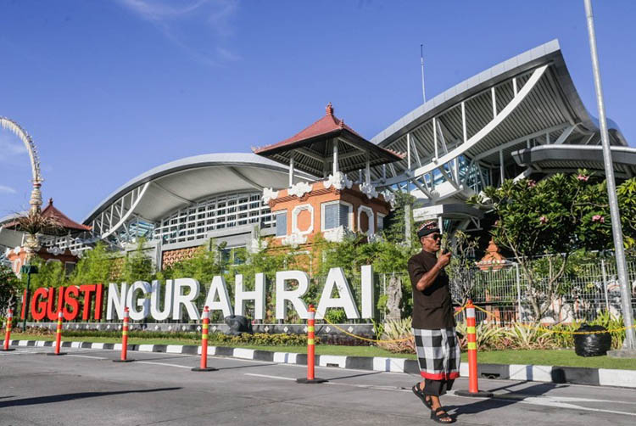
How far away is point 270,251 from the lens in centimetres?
2602

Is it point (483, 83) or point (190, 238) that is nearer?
point (483, 83)

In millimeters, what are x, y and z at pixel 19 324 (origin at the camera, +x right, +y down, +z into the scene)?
(-16333, 6093, 29969)

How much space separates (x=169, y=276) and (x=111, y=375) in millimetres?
19770

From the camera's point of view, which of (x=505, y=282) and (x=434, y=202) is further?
(x=434, y=202)

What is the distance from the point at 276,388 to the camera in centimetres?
671

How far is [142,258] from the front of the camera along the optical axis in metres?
28.5

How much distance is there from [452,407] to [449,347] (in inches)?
34.3

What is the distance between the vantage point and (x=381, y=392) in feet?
20.9

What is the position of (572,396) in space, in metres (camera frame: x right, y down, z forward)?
(2.85, 2.05, 6.12)

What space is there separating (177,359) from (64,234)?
38180mm

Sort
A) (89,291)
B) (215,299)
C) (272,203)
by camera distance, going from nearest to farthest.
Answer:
(215,299) < (89,291) < (272,203)

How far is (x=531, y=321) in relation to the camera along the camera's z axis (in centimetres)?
1506

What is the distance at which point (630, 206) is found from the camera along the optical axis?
1226cm

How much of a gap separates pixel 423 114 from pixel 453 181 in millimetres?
4523

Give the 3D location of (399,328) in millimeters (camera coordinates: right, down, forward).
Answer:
(1907, 2697, 12781)

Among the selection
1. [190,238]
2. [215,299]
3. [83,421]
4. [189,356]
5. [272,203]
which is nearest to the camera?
[83,421]

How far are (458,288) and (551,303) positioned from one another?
127 inches

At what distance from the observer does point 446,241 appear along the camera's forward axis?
17438 mm

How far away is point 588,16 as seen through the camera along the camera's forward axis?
1072cm

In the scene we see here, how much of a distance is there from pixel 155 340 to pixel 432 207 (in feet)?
63.8

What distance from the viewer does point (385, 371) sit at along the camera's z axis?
9906mm

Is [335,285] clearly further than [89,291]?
No
